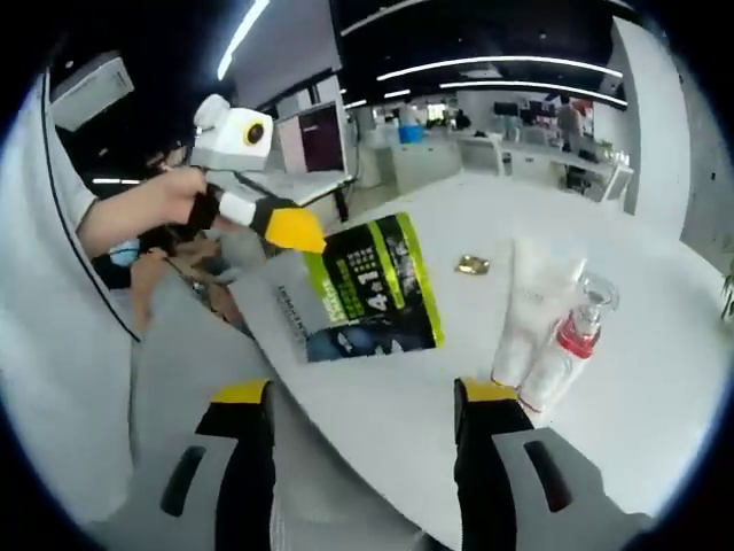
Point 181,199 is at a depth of 0.207 m.
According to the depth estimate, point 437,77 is 3.504 m from the camera.
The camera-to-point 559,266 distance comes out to 0.131 m.
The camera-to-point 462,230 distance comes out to 0.572 m.
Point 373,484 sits 0.173 m from the camera.
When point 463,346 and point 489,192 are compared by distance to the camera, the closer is point 463,346.
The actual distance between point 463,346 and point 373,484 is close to 0.208 m.
